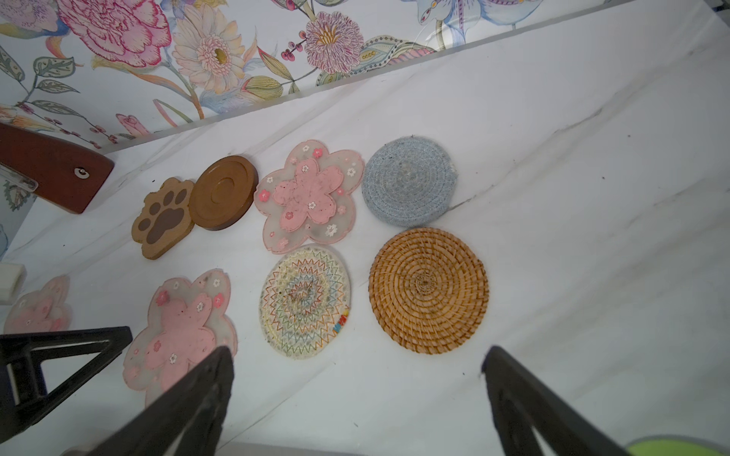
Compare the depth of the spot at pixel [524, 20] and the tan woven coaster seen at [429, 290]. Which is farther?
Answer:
The spot at pixel [524, 20] sits farther back.
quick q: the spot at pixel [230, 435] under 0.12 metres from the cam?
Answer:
No.
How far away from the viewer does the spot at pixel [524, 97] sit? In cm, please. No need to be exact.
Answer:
That's 29 centimetres.
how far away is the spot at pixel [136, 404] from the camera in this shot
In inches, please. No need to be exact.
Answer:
Depth: 11 inches.
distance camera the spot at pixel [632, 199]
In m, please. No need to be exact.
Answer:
Roughly 0.22 metres.
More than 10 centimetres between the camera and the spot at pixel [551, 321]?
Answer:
Yes.
